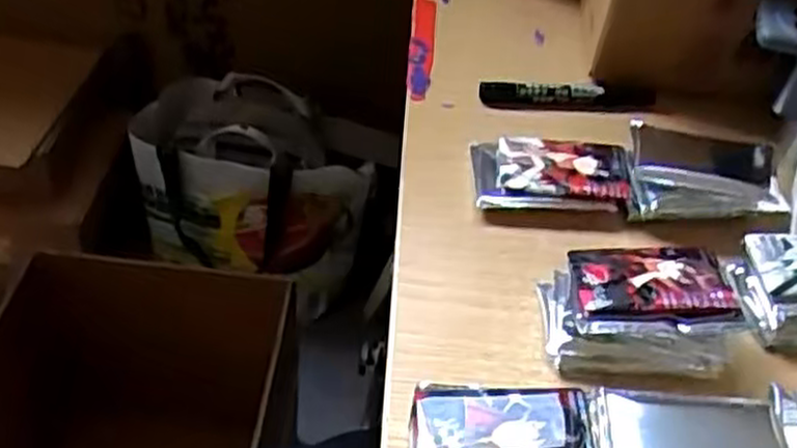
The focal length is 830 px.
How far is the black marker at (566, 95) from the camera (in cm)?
60.2
